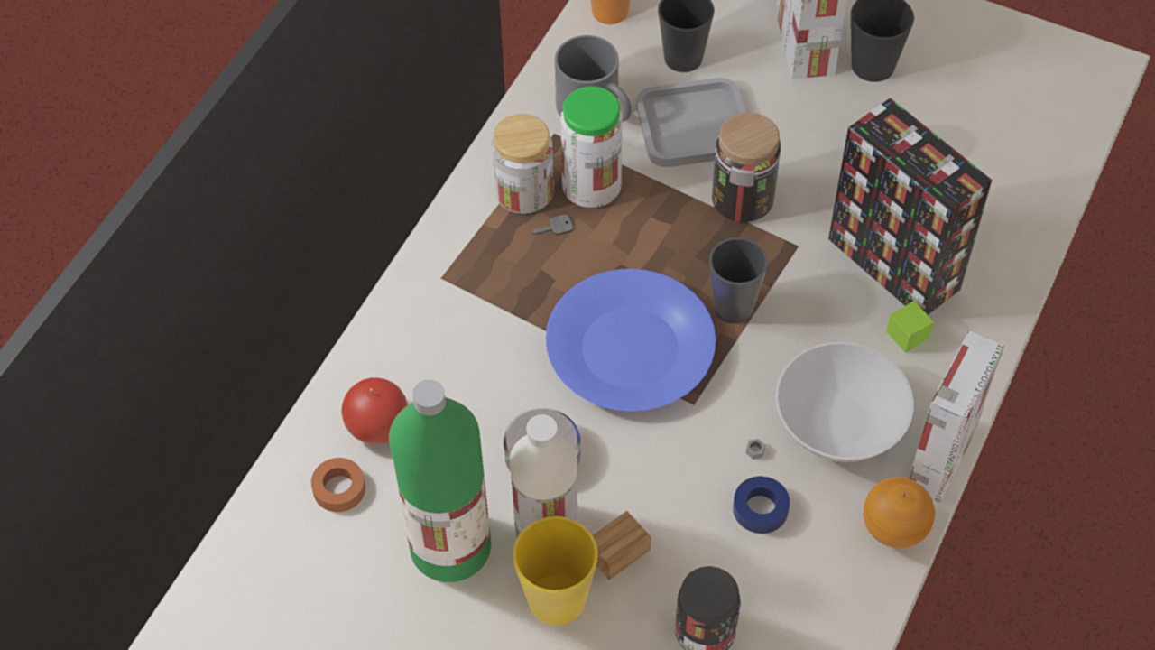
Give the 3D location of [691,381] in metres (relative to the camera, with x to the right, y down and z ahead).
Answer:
(0.128, 0.063, 2.064)

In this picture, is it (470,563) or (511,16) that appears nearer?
(470,563)

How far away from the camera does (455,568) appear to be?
1925 millimetres

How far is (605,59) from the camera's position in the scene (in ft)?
7.513

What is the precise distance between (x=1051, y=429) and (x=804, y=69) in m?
1.069

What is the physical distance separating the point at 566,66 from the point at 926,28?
0.479m

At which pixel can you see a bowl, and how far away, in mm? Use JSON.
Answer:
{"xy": [844, 401], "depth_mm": 2068}

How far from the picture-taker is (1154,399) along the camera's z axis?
3149mm

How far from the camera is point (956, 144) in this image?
7.473 feet

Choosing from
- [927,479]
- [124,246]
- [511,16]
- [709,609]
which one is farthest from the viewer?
[511,16]

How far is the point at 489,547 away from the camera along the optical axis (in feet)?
6.428

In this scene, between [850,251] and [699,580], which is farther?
[850,251]

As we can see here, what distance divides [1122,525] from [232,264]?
153.7 centimetres

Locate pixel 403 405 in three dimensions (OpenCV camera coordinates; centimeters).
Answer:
(-19.0, 8.8, 201.5)

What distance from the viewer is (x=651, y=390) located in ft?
6.801

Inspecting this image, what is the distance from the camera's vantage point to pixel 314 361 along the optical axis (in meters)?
2.757

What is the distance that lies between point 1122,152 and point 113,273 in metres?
2.071

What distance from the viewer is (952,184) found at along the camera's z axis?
6.491 ft
